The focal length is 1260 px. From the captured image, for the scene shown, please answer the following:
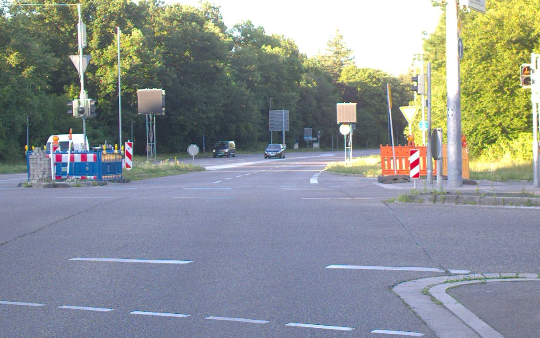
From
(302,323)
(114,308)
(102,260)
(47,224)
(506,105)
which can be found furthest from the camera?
(506,105)

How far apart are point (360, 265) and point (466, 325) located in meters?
3.80

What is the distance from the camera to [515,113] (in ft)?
196

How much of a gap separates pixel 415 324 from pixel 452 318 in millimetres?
537

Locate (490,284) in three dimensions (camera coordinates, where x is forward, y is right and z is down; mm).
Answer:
(12119, 2122, 1100)

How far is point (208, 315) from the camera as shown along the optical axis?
33.3 feet

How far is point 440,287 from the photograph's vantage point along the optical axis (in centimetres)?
1195

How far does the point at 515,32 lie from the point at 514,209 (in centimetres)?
4000

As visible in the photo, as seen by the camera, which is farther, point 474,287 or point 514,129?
point 514,129

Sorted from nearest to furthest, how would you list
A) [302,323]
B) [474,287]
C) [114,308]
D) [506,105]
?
[302,323], [114,308], [474,287], [506,105]

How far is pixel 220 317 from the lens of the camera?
10.00 m

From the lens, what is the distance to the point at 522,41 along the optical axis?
203 feet

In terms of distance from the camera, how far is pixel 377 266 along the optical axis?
1345cm

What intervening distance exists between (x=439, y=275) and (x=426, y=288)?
74cm

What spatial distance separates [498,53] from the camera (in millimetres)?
61748

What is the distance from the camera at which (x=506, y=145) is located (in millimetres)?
58907

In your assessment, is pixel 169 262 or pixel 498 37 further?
pixel 498 37

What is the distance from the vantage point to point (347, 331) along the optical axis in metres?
9.25

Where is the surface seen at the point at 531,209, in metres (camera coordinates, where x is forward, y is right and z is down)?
(21.57, 4.47, 0.69)

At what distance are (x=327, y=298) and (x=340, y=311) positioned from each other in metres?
0.83

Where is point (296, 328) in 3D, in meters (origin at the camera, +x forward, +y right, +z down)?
(9.42, 0.20, 1.18)

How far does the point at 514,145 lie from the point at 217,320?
168 feet

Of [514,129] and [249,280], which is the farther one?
[514,129]
